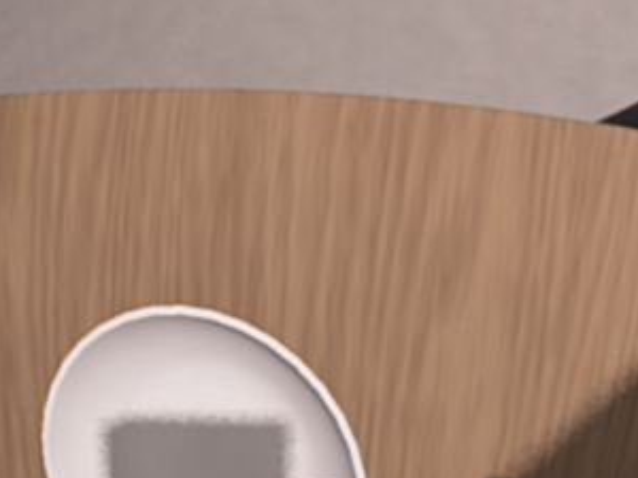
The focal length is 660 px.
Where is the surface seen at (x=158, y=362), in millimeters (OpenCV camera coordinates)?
(-75, 54, 295)

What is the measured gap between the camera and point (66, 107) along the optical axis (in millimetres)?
308

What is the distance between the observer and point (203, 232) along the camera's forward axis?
29.6cm

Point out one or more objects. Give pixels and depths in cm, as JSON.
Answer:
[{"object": "bowl", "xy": [190, 434], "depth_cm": 30.2}]

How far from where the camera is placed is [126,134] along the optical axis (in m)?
0.301

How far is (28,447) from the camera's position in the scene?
33.1 centimetres

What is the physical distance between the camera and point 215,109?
29.1 centimetres

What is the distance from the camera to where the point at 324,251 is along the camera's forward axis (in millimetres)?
285

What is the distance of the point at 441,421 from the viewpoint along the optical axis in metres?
0.279

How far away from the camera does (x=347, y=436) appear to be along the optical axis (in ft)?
0.813
